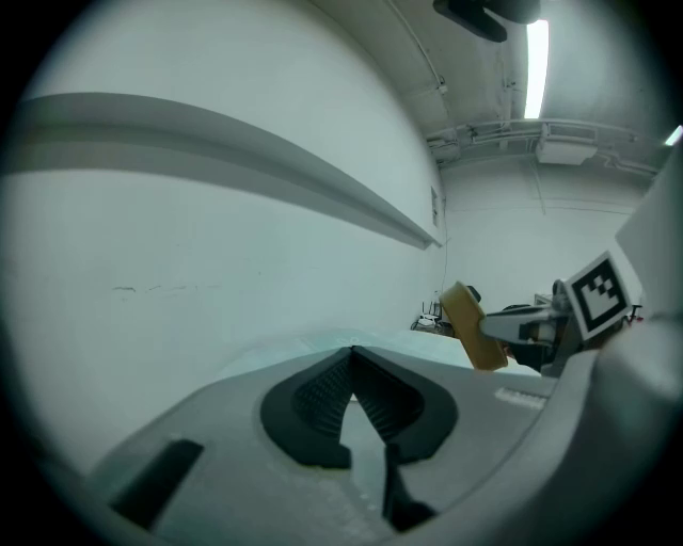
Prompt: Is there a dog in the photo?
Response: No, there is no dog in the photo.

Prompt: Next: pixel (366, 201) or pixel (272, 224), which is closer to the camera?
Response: pixel (272, 224)

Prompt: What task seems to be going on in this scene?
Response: Another gripper seems to be holding or moving a tan object above a pale surface.

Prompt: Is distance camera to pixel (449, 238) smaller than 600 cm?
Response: yes

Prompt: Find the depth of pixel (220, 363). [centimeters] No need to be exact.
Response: 44 cm

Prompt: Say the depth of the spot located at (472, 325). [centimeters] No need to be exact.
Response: 21 cm

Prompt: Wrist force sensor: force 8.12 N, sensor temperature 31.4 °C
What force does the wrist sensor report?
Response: The wrist sensor reports a force of 8.12 N.

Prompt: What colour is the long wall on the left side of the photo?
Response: The long wall on the left is white.

